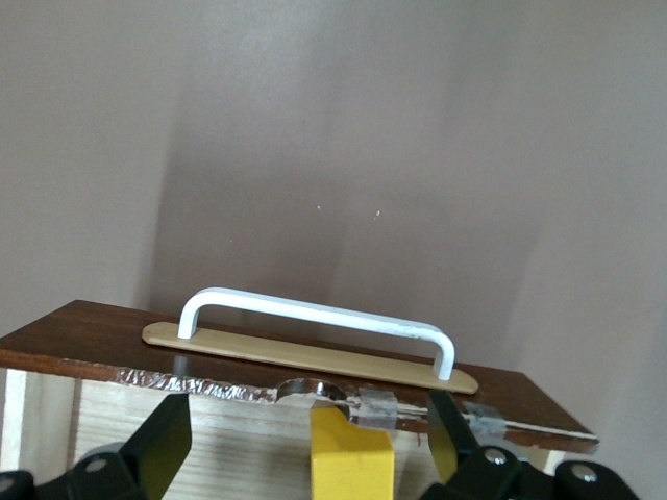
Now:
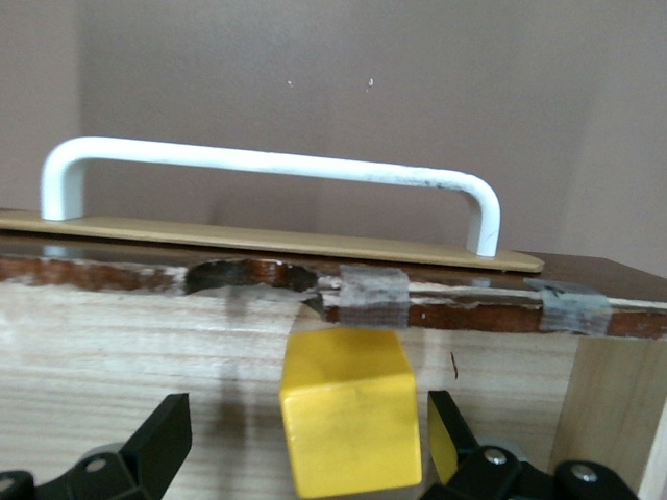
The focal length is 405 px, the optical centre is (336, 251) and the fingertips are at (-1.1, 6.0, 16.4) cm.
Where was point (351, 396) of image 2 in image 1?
[355, 461]
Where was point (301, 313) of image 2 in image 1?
[327, 404]
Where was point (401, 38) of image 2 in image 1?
[403, 184]
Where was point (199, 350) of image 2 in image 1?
[248, 414]
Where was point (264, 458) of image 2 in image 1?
[280, 490]
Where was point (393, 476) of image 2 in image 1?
out of view
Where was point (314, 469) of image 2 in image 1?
out of view
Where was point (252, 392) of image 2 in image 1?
[280, 445]
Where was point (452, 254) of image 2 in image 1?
[423, 377]
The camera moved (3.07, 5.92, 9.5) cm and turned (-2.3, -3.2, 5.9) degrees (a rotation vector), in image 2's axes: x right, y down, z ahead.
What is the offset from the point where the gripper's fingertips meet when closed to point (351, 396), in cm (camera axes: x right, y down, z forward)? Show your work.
Same point in image 1: (355, 461)
Lens distortion: small
Corrected for the turn = (355, 461) rotated by (2.3, 3.2, -5.9) degrees = (398, 438)
Parallax in x = 398 - 351 = 47 px
Pixels from centre = 398 - 336 = 62 px
Depth = (focal length × move right - pixels from centre × move ahead) / parallax = (405 × 3.07 - 62 × 9.5) / 47 = (1243.35 - 589) / 47 = 654.35 / 47 = 13.9 cm
Right of the camera = (x - centre x) × depth / focal length = (351 - 336) × 13.9 / 405 = 0.5 cm
Down from the camera = (y - centre y) × depth / focal length = (396 - 251) × 13.9 / 405 = 5.0 cm
From the fingertips = (right, down, depth) - fingertips = (0.5, 5.0, 13.9) - (-1.1, 6.0, 16.4) = (1.6, -1.0, -2.5) cm
Between the fingers? maybe
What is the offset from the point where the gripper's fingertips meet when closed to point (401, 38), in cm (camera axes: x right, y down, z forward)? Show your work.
Same point in image 1: (403, 184)
Lens distortion: small
Corrected for the turn = (403, 184) rotated by (2.3, 3.2, -5.9) degrees = (419, 159)
Parallax in y = 159 - 38 = 121 px
Pixels from centre = 159 - 251 = -92 px
Depth = (focal length × move down - pixels from centre × move ahead) / parallax = (405 × 5.92 - (-92) × 9.5) / 121 = (2397.6 - (-874)) / 121 = 3271.6 / 121 = 27.0 cm
Right of the camera ≈ 4.4 cm
Down from the camera ≈ -14.4 cm
From the fingertips = (right, down, depth) - fingertips = (4.4, -14.4, 27.0) - (-1.1, 6.0, 16.4) = (5.5, -20.4, 10.6) cm
Between the fingers? no
